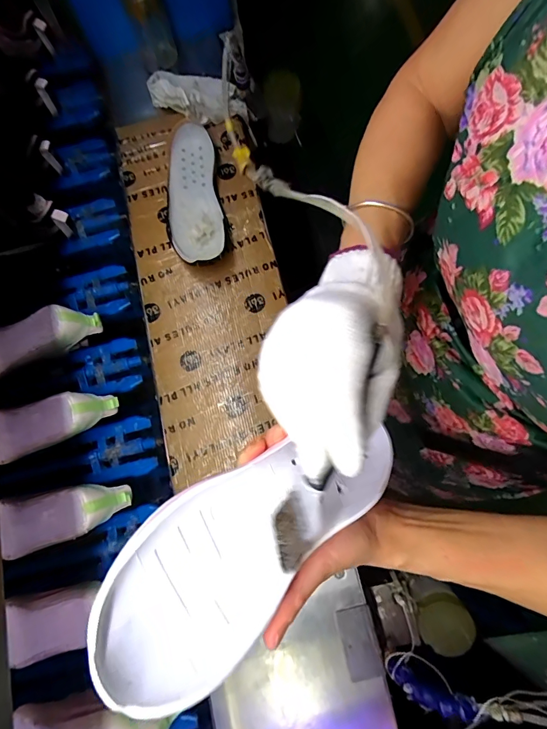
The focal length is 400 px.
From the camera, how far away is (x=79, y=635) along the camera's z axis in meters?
0.516

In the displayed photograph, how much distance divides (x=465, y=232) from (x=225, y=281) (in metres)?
0.450

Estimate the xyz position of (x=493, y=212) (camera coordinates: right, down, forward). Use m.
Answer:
(0.124, -0.086, 0.225)

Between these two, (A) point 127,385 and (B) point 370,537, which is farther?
(A) point 127,385

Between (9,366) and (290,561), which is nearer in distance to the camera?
(290,561)

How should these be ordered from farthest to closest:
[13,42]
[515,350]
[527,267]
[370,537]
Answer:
[13,42], [370,537], [515,350], [527,267]

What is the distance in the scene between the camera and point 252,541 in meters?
0.263

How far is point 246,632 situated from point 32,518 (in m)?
0.465

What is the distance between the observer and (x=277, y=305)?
0.634 meters

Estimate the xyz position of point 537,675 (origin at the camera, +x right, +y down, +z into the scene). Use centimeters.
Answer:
(45.0, 53.2, 72.9)

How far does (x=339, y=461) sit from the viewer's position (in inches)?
9.32

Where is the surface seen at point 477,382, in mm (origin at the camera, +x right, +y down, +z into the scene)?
(173, 15, 349)

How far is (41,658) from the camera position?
1.756ft

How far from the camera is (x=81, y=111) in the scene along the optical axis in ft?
2.222

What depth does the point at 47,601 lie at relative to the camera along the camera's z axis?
541 millimetres

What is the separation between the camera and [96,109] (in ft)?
2.242

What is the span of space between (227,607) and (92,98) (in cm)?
83.8

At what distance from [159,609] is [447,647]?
1.643 feet

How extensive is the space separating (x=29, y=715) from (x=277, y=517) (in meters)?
0.555

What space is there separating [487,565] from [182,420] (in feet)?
1.429

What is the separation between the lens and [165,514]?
0.788 ft

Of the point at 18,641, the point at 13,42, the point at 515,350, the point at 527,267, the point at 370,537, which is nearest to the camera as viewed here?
the point at 527,267

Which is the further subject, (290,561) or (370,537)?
(370,537)
